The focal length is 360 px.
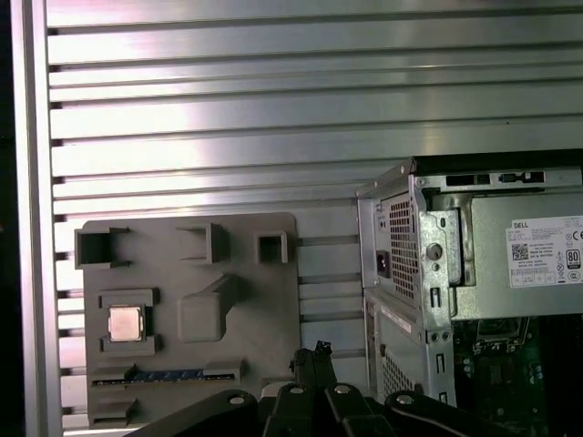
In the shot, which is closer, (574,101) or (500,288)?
(500,288)

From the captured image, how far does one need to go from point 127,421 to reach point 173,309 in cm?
11.4

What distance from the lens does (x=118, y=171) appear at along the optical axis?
38.1cm

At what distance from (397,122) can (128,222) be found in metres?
0.303

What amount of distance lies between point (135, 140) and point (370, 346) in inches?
12.71

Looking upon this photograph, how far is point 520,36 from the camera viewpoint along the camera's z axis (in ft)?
1.286

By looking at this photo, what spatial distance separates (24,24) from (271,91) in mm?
275

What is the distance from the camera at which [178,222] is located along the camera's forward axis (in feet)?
1.223

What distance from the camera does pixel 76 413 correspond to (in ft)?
1.219

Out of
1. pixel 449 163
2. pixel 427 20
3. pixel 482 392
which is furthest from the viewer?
pixel 427 20

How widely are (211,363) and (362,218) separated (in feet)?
0.696

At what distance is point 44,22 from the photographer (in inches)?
15.10

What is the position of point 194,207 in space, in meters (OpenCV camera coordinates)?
(-0.101, -0.017, 0.381)

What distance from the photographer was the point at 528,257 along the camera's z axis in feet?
0.736

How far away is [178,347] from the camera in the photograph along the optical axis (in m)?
0.368

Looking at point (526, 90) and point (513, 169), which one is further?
point (526, 90)

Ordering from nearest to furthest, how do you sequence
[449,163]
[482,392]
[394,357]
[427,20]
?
1. [449,163]
2. [394,357]
3. [482,392]
4. [427,20]

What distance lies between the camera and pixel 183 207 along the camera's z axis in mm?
381

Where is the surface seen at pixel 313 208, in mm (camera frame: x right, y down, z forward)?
(25, -15, 382)

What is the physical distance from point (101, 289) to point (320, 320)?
22.8 centimetres

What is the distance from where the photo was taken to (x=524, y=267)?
0.736ft

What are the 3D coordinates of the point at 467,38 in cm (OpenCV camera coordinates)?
(19.4, -20.2, 39.1)

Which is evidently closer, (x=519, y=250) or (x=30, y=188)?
(x=519, y=250)
